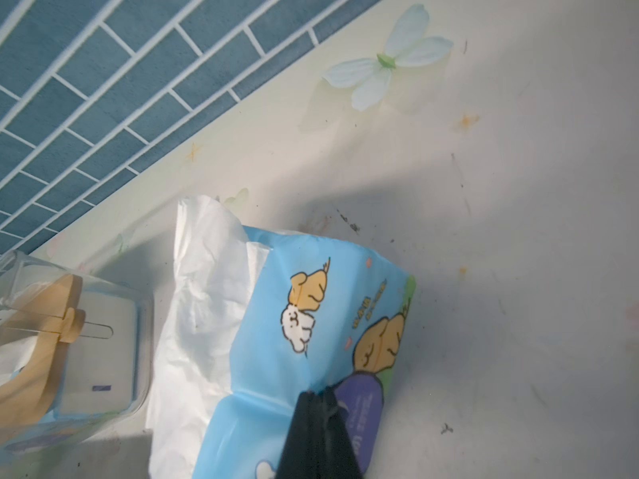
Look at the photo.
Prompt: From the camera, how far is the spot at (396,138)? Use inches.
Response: 8.5 inches

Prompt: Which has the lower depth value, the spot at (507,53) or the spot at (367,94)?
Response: the spot at (507,53)

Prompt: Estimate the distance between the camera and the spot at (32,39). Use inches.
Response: 11.9 inches

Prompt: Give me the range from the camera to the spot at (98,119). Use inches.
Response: 15.3 inches

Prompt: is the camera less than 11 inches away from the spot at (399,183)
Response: yes

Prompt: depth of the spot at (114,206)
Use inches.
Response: 16.9 inches

